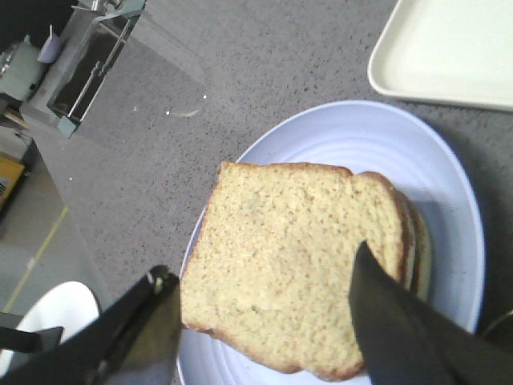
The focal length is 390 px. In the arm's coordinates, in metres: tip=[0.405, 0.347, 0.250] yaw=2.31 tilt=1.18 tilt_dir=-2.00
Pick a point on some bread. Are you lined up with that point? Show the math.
Bread: at (266, 280)
Spot straight below the gripper: (444, 366)
Error right in the picture ~ -0.062 m
Error up in the picture ~ 0.045 m
Picture right, in the arm's axes = (cos(yaw), sin(yaw)) = (cos(2.31), sin(2.31)) = (-0.674, 0.739)
Picture up, in the arm's axes = (-sin(yaw), cos(yaw)) = (-0.739, -0.674)
Move = error right * picture right + error up * picture up = -0.062 * (-0.674, 0.739) + 0.045 * (-0.739, -0.674) = (0.009, -0.076) m
Goal = tip + move = (0.405, 0.347) + (0.009, -0.076) = (0.414, 0.271) m
Distance to move = sqrt(0.009**2 + (-0.076)**2) = 0.077 m
Lined up (within 0.02 m)? 0.077 >= 0.02, so no
